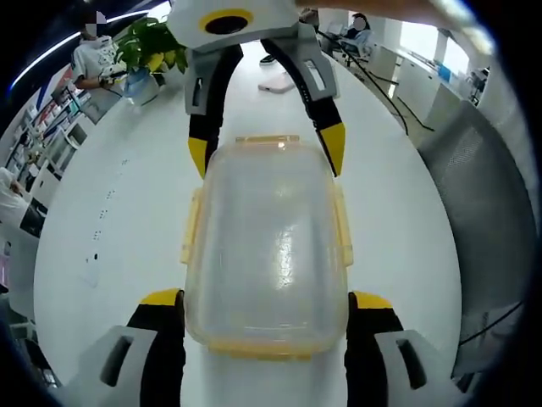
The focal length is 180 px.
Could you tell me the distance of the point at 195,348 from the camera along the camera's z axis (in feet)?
0.45

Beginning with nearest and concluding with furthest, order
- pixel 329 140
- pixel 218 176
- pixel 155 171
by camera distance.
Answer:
1. pixel 329 140
2. pixel 218 176
3. pixel 155 171

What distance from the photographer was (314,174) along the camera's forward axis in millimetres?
182

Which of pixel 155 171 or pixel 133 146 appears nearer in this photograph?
pixel 155 171

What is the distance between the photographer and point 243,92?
362mm

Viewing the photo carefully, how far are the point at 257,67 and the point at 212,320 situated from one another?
2.187 feet

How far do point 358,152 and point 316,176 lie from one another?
124 millimetres

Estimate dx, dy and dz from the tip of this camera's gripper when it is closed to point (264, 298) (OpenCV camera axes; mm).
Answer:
(0, 17, 0)

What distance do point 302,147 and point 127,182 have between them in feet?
1.02

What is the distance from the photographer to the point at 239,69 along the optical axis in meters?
0.47

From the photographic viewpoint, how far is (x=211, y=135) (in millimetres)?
142

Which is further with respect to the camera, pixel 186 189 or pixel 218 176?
pixel 186 189

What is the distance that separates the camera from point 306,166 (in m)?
0.19

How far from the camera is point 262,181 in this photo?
0.603 ft

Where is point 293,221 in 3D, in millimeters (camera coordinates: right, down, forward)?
(23, 11, 160)

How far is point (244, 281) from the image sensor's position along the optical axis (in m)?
0.13

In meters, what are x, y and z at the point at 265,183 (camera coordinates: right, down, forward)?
(-0.002, -0.027, 0.183)

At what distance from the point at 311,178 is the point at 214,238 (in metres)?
0.11

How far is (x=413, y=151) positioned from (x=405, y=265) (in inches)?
9.11

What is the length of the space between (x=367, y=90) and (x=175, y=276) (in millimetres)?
597

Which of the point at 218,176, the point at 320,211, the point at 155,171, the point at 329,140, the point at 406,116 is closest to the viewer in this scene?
the point at 329,140

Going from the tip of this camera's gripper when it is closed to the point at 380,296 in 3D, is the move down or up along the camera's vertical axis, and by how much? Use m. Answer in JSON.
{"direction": "down", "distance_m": 0.042}

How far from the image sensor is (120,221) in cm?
22.0

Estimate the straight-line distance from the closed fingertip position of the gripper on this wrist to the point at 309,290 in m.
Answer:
0.04

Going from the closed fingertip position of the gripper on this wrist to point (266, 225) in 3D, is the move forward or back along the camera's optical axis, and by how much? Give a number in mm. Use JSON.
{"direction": "forward", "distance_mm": 36}

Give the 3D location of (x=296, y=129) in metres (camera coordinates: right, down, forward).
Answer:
(0.048, -0.134, 0.275)

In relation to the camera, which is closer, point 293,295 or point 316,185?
point 293,295
